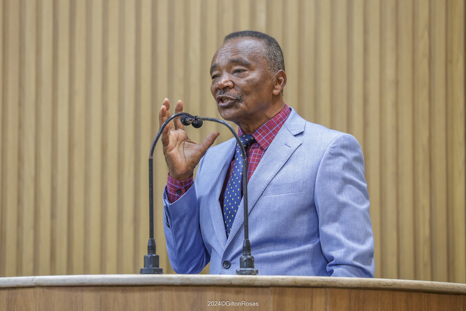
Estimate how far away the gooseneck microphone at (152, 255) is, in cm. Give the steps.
Edges: (176, 113), (143, 274)
Actual span across the view ~ 35.5 cm
Span in the image = sqrt((176 - 143)**2 + (274 - 113)**2) = 164 px
Focal length ~ 2170 px
Distance from the camera = focal length * actual span / span in the image = 2170 * 35.5 / 164 = 469.7 cm
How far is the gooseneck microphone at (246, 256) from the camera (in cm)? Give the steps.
Edges: (198, 116), (256, 274)
Actual span across the view ~ 36.6 cm
Span in the image = sqrt((256 - 198)**2 + (274 - 116)**2) = 168 px
Distance from the camera = focal length * actual span / span in the image = 2170 * 36.6 / 168 = 472.8 cm
